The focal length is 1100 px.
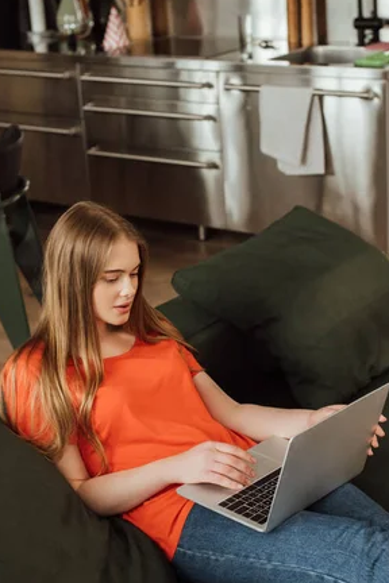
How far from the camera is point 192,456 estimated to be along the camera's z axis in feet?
5.81

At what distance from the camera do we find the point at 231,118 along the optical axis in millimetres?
4498

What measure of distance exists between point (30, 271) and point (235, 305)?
1.66m

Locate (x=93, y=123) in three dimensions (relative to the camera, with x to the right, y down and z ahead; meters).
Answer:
(-0.45, -0.75, 4.94)

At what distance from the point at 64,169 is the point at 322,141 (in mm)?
1421

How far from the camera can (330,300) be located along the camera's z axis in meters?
2.51

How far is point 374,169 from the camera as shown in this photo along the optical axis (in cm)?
416

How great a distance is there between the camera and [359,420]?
5.96 ft

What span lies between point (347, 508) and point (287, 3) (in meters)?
3.22

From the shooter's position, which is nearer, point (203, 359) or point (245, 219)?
point (203, 359)

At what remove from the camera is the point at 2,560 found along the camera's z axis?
1523mm

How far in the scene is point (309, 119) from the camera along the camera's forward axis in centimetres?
422

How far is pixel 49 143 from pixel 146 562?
3.63 m

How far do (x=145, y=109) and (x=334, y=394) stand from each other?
2.58 m

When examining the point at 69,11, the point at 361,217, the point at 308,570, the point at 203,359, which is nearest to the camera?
the point at 308,570

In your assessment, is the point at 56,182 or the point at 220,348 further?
the point at 56,182

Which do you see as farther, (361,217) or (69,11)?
(69,11)

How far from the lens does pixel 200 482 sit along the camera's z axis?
1.79 metres

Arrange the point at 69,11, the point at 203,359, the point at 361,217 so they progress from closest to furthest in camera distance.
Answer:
the point at 203,359, the point at 361,217, the point at 69,11

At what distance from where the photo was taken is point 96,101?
4.89 m

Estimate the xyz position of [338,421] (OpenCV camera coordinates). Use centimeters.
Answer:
(23, 20, 173)

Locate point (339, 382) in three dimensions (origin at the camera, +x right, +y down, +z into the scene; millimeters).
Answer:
(322, 202, 2445)

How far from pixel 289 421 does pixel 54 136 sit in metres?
3.31
